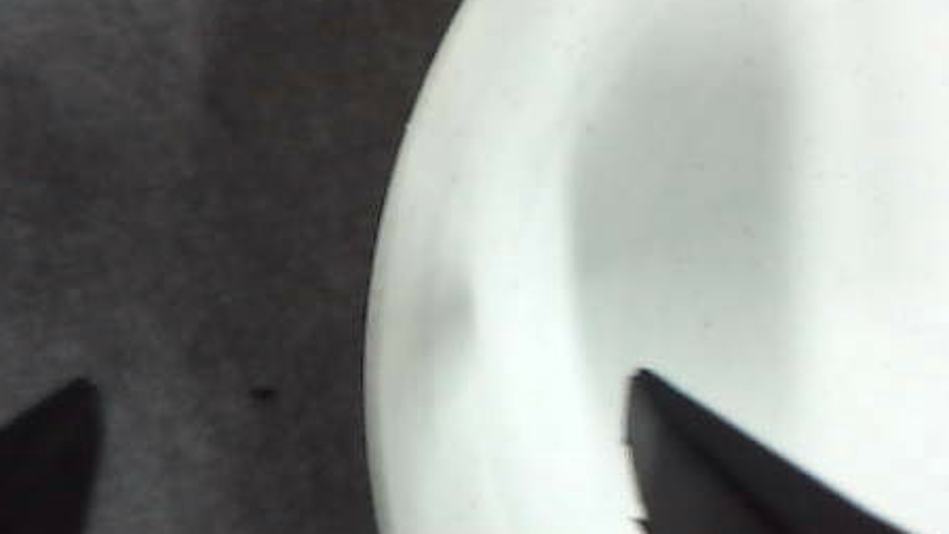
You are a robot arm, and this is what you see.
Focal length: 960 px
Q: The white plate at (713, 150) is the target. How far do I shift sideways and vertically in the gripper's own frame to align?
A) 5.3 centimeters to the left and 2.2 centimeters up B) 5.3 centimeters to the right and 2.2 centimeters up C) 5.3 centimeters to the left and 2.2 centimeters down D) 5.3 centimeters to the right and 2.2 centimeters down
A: B)
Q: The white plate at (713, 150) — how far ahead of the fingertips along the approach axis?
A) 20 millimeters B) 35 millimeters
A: B)
